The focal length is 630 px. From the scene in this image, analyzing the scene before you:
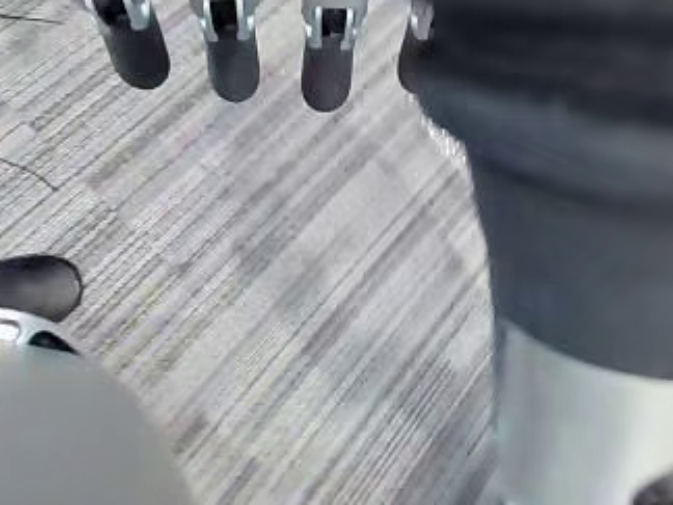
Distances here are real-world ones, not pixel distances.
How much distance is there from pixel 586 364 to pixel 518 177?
28 mm

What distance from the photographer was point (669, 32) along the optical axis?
5.1 cm

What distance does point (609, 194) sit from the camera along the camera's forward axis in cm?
6.2

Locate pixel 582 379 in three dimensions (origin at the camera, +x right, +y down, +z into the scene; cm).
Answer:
(3.0, 1.5, 8.1)

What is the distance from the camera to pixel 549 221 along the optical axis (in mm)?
68

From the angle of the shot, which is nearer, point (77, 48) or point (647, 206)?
point (647, 206)

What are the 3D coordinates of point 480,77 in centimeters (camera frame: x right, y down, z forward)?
(1.4, -1.7, 6.1)

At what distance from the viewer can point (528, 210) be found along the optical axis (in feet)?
0.223

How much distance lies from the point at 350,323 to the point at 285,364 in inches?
3.16

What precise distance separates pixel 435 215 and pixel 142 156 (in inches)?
12.77

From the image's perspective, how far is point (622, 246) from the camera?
2.60 inches

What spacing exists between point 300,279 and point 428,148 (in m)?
0.214

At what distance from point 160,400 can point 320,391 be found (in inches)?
6.20

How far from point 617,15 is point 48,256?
550 mm

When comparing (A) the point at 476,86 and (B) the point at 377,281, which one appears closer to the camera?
(A) the point at 476,86

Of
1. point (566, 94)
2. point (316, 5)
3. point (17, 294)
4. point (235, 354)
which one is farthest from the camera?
point (235, 354)

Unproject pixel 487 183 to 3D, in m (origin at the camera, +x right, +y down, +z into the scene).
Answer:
(0.017, -0.008, 0.070)

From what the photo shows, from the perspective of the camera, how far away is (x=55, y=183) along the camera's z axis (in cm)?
53.6

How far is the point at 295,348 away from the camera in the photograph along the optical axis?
2.075ft

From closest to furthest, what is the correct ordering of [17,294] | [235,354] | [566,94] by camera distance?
[566,94], [17,294], [235,354]

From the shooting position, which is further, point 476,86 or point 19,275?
point 19,275

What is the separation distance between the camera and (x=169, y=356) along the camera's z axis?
57.9cm

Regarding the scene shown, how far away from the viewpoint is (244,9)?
0.164 meters
